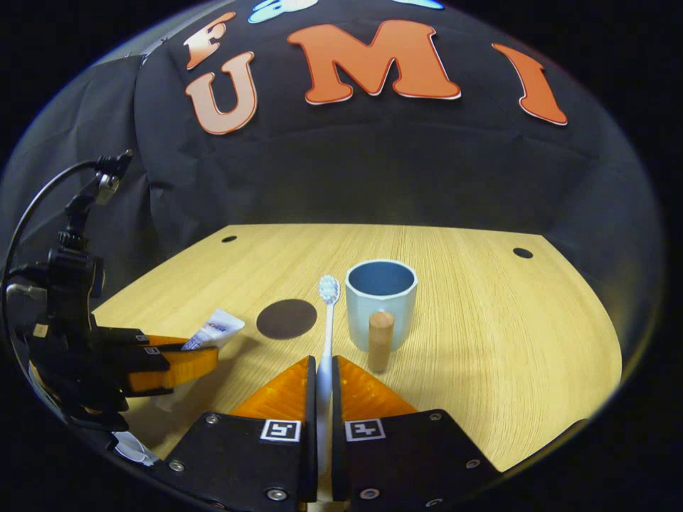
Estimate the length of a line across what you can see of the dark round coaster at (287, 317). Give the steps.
True span ≈ 9.0 cm
Edge pixels: (256, 325), (316, 313)
Span in the image = √((316 - 256)² + (325 - 313)²) = 61 px
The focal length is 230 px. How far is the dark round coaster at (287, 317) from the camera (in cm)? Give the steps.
Depth = focal length · true span / span in the image = 230 · 9.0 / 61 = 33.9 cm
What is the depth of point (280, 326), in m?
0.31
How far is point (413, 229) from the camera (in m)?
0.56
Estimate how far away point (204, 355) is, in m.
0.19
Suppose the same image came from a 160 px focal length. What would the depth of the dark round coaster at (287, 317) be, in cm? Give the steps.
Depth = focal length · true span / span in the image = 160 · 9.0 / 61 = 23.6 cm
